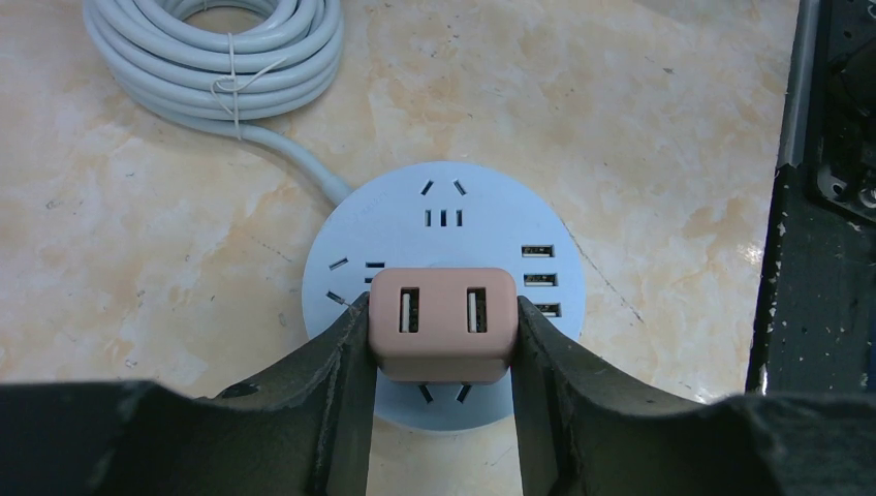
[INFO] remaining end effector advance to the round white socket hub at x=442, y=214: 46 mm
